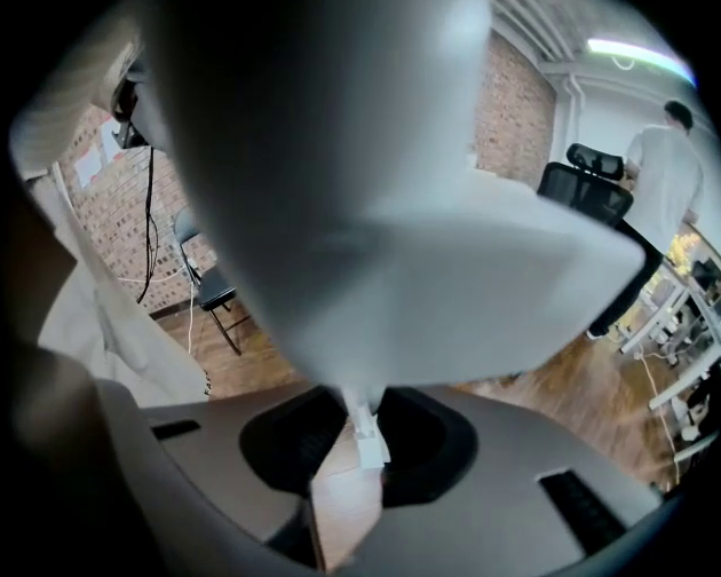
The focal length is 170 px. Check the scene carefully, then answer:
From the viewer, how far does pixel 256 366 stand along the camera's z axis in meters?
0.809

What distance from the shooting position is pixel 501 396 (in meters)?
0.587

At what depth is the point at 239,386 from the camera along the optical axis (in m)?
0.728

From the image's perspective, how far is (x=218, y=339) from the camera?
94.2 cm
